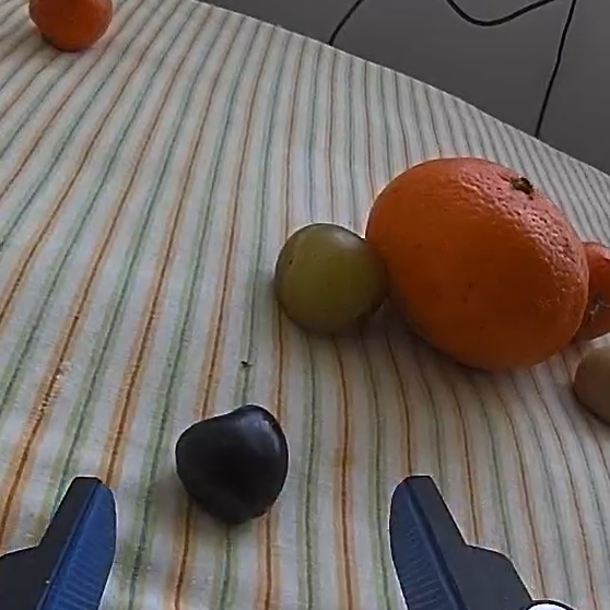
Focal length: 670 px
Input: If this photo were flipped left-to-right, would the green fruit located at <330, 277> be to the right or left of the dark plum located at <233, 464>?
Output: left
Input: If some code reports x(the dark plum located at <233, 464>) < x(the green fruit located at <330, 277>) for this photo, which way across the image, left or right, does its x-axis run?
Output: right
